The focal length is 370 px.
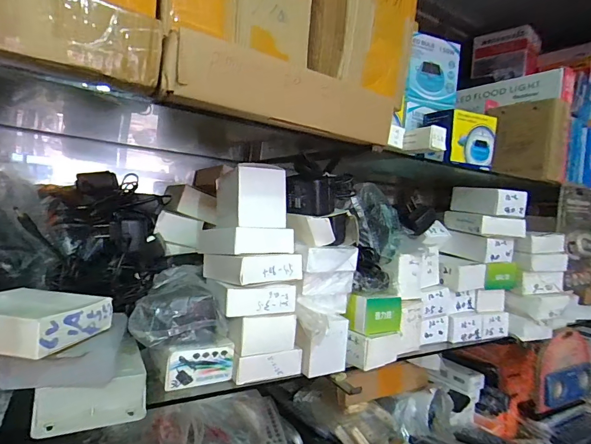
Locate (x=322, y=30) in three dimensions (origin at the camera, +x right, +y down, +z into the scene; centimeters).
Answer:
(3.0, -21.3, 41.0)

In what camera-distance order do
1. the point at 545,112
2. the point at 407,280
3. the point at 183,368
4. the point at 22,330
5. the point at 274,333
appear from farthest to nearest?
the point at 545,112
the point at 407,280
the point at 274,333
the point at 183,368
the point at 22,330

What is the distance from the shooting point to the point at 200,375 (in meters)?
0.375

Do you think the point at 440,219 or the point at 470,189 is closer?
the point at 470,189

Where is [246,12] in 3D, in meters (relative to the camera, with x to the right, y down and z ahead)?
(-0.049, -0.211, 0.373)

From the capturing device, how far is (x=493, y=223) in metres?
0.583

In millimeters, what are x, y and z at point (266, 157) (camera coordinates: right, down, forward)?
(-53, -117, 664)

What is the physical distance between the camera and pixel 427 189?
0.670 metres

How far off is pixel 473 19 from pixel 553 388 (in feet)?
3.114

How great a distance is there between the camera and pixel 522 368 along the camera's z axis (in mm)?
834

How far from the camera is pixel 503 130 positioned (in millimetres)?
695

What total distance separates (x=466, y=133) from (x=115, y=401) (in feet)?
2.005

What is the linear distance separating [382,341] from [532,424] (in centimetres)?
59.8

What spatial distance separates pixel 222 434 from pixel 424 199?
1.684 feet

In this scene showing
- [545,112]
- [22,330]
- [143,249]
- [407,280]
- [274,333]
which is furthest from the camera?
[545,112]

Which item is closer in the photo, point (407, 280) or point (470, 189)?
point (407, 280)

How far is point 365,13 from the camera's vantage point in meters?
0.398

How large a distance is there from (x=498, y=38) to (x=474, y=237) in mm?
619

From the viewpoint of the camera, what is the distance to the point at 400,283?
1.681 ft

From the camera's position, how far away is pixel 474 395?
75.1 cm

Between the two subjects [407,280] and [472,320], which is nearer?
[407,280]

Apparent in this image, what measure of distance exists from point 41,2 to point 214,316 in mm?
296

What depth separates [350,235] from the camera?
18.60 inches
